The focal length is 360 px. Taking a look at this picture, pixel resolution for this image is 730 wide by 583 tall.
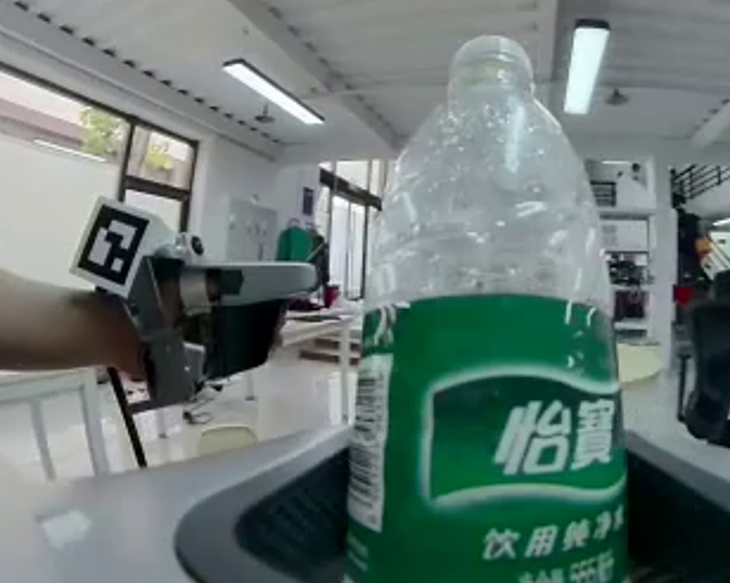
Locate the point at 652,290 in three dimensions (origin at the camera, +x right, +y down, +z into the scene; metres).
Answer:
(3.155, 0.045, 3.122)

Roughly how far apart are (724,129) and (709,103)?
37.5 centimetres

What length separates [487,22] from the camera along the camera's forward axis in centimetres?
203.2

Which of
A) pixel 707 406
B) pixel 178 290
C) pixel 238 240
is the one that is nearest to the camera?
pixel 178 290

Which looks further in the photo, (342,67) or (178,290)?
(342,67)

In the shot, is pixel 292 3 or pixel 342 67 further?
pixel 342 67

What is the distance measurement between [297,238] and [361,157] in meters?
1.606

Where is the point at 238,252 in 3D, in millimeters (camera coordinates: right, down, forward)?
(-1530, -447, 4470)

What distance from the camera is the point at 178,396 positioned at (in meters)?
0.267

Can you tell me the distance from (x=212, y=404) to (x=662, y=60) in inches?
179.41

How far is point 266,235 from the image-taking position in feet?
16.104

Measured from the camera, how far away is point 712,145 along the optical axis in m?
2.674

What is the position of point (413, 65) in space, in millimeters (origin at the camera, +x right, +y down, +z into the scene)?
(314, -1974, 2807)

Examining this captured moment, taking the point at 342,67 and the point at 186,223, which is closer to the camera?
the point at 342,67

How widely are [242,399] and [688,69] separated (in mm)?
4649

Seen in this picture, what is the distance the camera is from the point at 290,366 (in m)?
4.260

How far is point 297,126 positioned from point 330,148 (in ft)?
1.856

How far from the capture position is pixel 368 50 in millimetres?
2690

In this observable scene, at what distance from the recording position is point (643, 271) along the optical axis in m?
3.176

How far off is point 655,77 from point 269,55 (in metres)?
3.426

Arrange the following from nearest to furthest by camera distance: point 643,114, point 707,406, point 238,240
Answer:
point 707,406 → point 643,114 → point 238,240

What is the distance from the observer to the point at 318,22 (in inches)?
93.82

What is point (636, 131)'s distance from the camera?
309.2 centimetres
